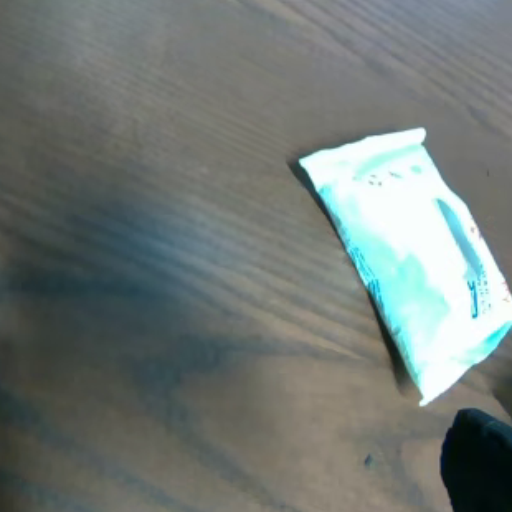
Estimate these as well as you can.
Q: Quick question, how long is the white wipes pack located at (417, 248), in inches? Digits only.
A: 4.7
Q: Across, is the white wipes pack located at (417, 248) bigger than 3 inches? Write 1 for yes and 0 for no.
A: 0
